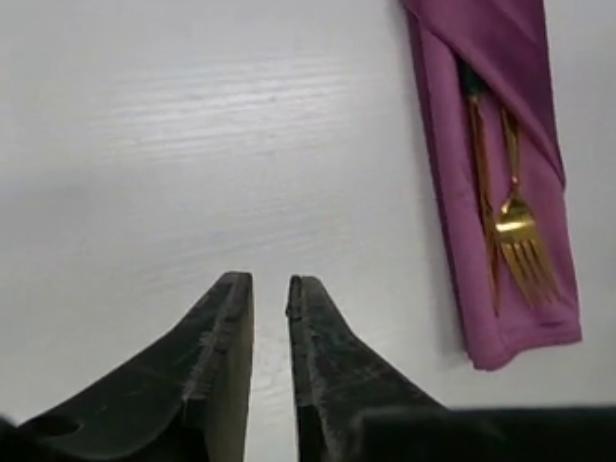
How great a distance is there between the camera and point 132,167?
1.016 ft

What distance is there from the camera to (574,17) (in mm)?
414

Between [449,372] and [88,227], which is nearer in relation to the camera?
[88,227]

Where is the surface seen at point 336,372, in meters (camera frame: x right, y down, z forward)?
(0.004, 0.019, 0.097)

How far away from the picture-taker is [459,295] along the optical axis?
0.379 metres

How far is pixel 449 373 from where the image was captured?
1.264 feet

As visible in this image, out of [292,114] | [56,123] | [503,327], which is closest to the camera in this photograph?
[56,123]

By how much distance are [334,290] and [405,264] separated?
1.66 inches

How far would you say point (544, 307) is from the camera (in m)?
0.392

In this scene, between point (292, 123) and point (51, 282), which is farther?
point (292, 123)

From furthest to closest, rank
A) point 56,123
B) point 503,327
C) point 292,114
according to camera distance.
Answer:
point 503,327, point 292,114, point 56,123

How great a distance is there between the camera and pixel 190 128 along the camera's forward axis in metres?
0.320

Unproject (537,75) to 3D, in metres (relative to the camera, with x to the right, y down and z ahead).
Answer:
(0.119, -0.081, 0.374)

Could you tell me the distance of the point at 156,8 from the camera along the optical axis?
1.020ft

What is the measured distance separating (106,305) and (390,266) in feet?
0.463

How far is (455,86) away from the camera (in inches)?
14.08

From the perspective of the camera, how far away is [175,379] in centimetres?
10.3

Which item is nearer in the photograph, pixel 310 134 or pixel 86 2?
pixel 86 2

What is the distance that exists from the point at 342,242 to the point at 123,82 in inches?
5.01

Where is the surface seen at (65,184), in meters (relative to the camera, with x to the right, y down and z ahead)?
(-0.100, -0.019, 0.298)

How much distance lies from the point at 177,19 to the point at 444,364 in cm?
21.8
